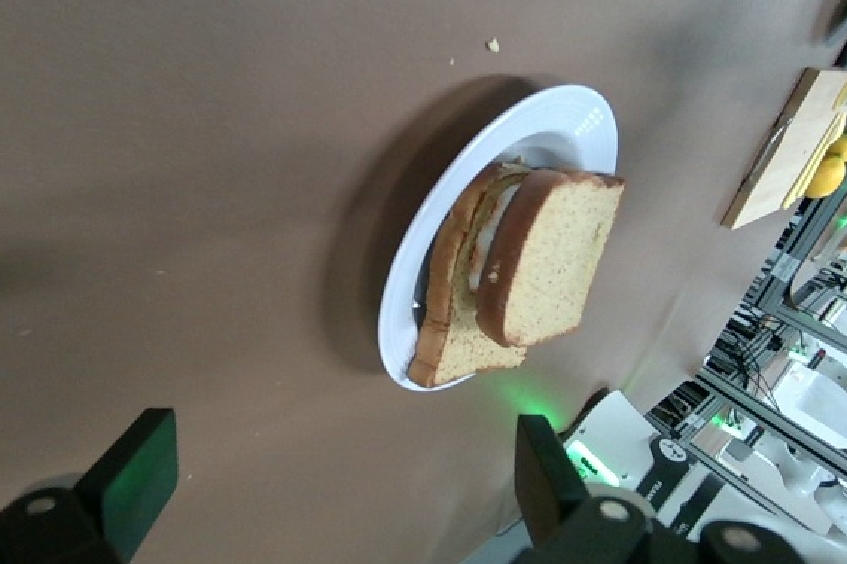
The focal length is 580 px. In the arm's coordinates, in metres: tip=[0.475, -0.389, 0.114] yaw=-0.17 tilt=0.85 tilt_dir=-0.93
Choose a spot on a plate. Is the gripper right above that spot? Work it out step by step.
Plate: pixel (564, 124)
Going straight down, the gripper lands at: (171, 246)
Error right in the picture ≈ 0.227 m
Error up in the picture ≈ -0.007 m (as if seen from straight overhead; perspective puts the point's pixel above the landing spot)
Picture right, in the arm's axes = (cos(yaw), sin(yaw)) = (cos(-0.17), sin(-0.17)) = (0.986, -0.169)
Picture up, in the arm's axes = (-sin(yaw), cos(yaw)) = (0.169, 0.986)
Move = error right × picture right + error up × picture up = 0.227 × (0.986, -0.169) + (-0.007) × (0.169, 0.986) = (0.223, -0.045) m
New position = tip + move = (0.475, -0.389) + (0.223, -0.045) = (0.698, -0.434) m
Length of the move = √(0.223² + (-0.045)²) = 0.227 m
Lined up (within 0.02 m)? 0.227 ≥ 0.02, so no
